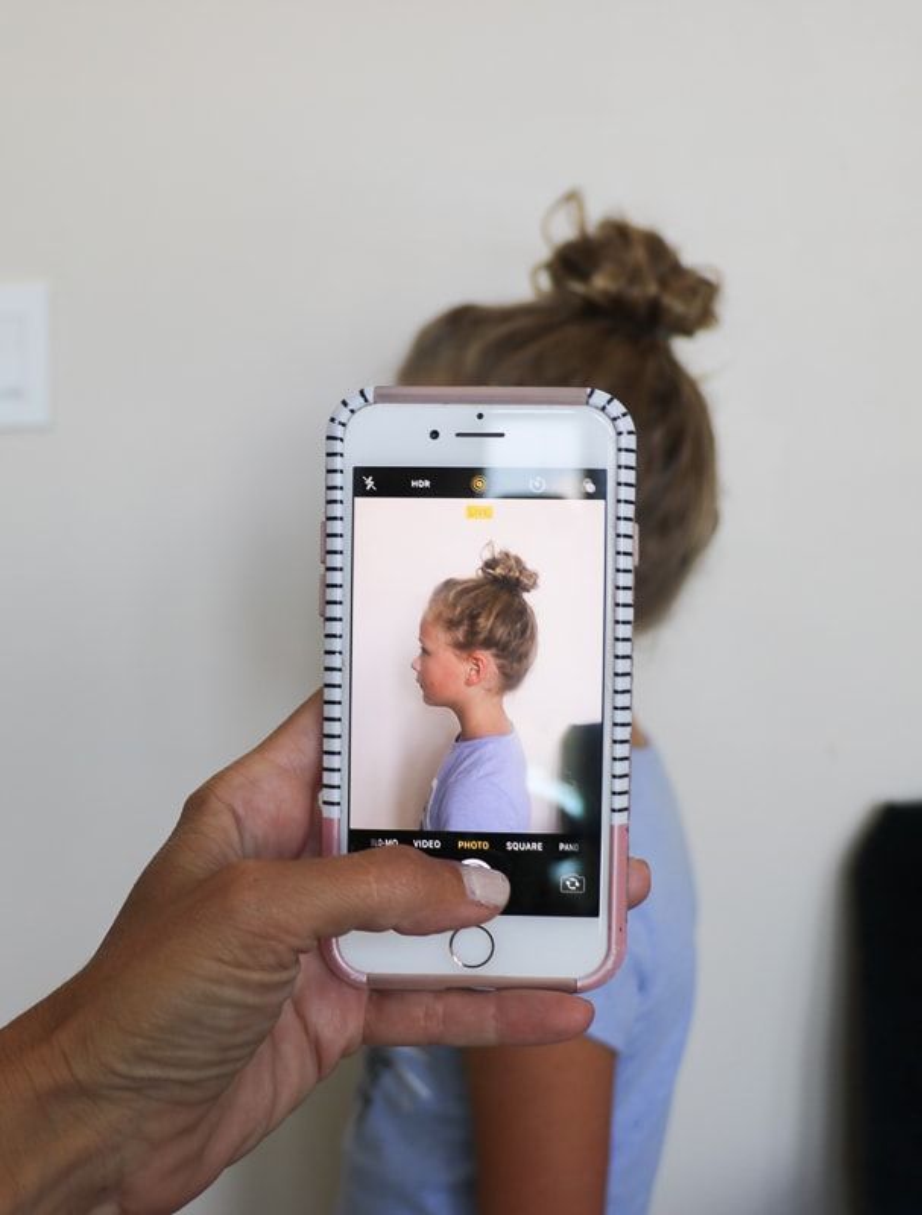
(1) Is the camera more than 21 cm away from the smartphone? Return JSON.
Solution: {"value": true}
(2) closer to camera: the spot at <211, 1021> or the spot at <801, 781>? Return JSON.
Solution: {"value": "spot at <211, 1021>"}
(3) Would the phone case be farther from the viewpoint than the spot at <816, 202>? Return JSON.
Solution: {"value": false}
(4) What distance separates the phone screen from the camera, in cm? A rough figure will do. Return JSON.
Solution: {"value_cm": 41}
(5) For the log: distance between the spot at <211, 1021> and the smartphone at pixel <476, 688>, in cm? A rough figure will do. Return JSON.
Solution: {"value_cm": 10}
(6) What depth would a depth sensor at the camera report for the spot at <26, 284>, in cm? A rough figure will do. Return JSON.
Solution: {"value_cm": 59}
